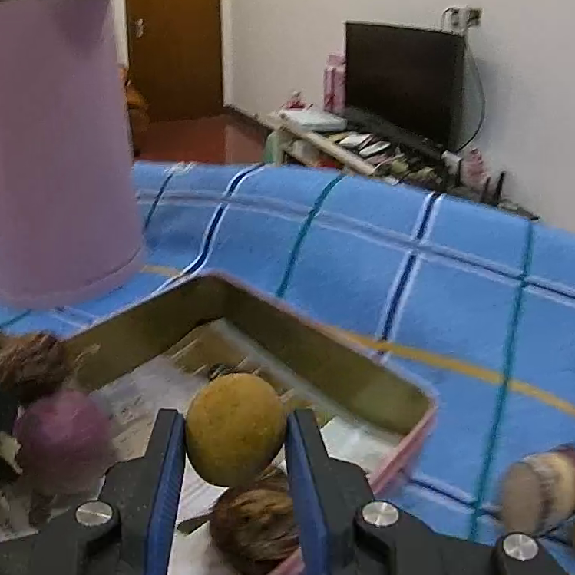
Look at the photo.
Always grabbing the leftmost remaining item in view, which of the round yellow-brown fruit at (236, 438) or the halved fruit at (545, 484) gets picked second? The halved fruit.
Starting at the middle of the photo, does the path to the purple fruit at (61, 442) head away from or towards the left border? Towards.
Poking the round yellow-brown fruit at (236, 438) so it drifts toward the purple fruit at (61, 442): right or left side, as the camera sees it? Right.
